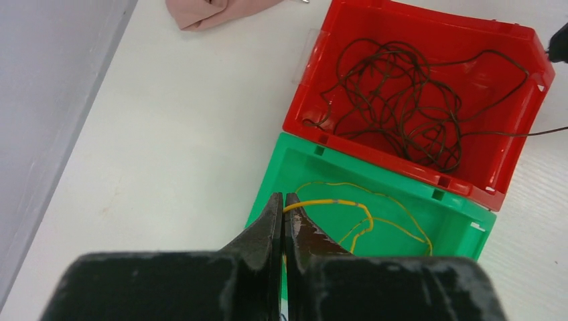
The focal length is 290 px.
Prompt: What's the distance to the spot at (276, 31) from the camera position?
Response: Approx. 12.6 inches

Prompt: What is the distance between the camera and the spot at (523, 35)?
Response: Approx. 7.5 inches

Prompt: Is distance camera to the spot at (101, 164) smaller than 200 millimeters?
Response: Nope

